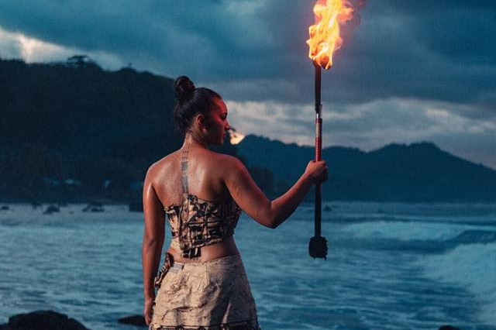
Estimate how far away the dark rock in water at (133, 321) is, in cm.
1079.7
